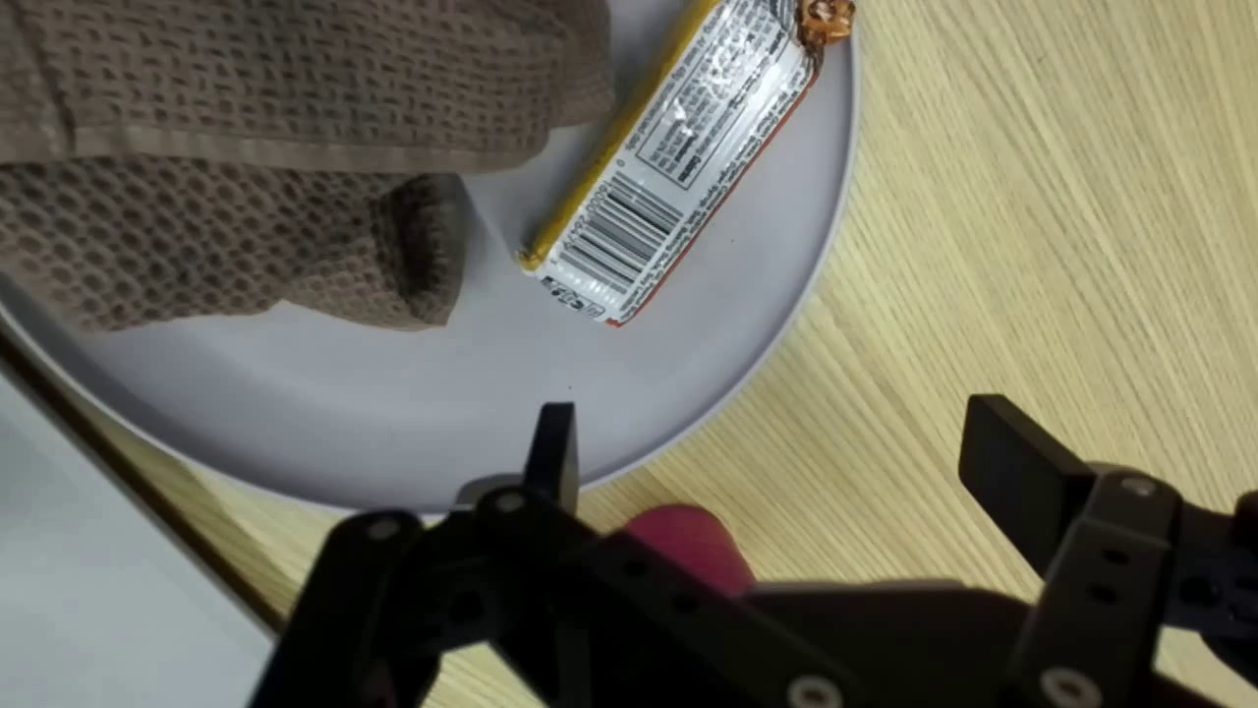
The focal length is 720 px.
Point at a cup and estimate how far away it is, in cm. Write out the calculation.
Pixel: (688, 540)
Opposite edges: (645, 510), (753, 575)
Size in pixels = sqrt((753 - 645)^2 + (575 - 510)^2) = 126 px
Physical size ≈ 5.2 cm
Distance = focal length * physical size / size in pixels = 720 * 5.2 / 126 = 29.7 cm
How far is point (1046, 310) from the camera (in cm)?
29.6
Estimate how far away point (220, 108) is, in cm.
15.4
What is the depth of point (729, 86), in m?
0.201
